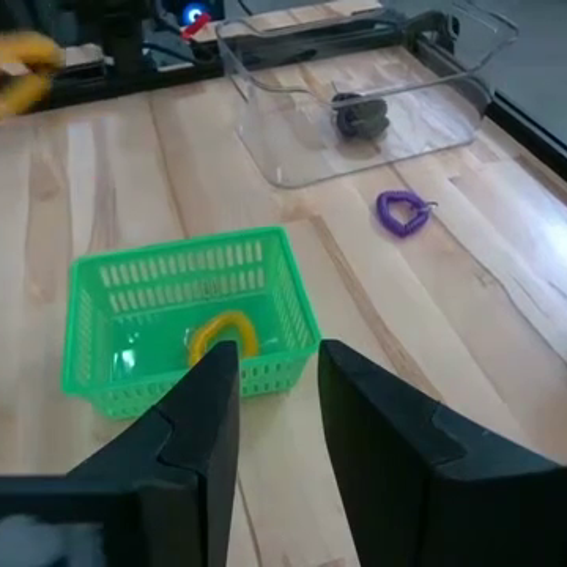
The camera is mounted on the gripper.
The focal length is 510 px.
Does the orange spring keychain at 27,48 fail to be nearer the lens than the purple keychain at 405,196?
no

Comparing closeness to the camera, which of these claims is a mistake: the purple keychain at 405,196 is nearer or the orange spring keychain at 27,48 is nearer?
the purple keychain is nearer

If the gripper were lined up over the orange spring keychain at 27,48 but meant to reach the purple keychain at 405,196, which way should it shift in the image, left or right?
right

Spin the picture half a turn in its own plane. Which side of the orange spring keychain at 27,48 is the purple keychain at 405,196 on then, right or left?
left

